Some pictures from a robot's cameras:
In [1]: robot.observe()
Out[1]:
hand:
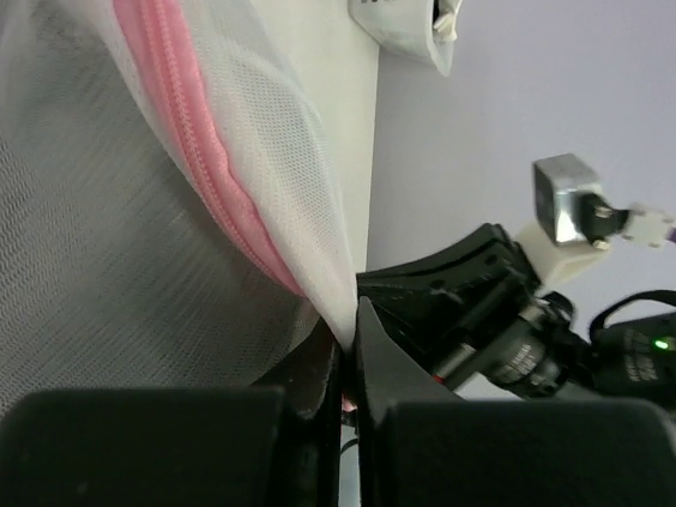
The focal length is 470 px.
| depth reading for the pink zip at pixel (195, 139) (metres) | 0.095 |
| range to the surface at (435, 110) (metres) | 0.761 |
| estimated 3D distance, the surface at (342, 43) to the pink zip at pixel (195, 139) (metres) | 0.518 |
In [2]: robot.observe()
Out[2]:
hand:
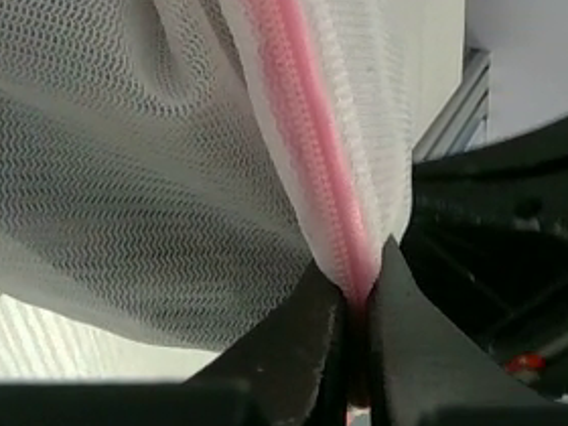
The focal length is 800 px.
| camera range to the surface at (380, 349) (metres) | 0.091 |
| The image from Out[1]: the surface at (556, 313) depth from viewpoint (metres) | 0.280 |
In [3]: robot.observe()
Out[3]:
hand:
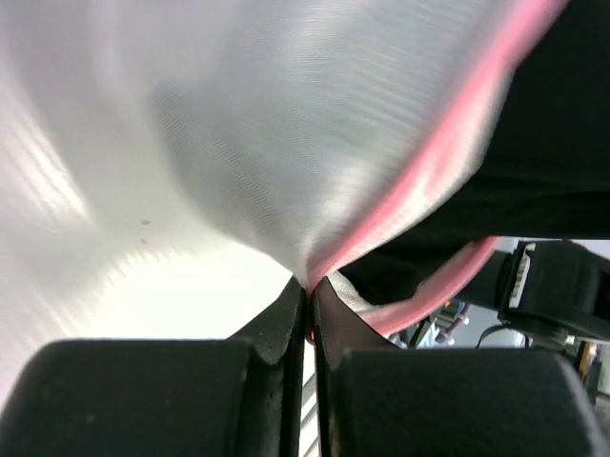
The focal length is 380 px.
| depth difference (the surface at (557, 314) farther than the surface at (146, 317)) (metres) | 0.136 |
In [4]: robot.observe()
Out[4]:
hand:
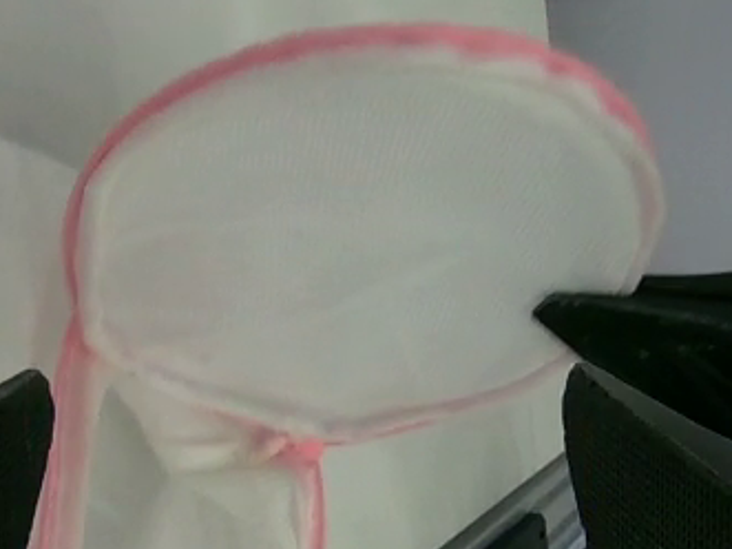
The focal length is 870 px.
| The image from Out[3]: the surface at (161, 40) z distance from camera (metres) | 0.151 |
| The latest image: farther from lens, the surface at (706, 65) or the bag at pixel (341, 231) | surface at (706, 65) |
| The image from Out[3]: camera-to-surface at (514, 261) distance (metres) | 0.351 |
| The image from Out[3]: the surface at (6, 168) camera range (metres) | 0.127 |
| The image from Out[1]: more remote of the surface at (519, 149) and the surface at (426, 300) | surface at (519, 149) |
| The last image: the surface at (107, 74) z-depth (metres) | 0.323 |
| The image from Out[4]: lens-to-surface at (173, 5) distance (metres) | 0.354 |
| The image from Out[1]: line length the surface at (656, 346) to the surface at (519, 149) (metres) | 0.546 |
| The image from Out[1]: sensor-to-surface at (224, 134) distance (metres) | 0.097 |
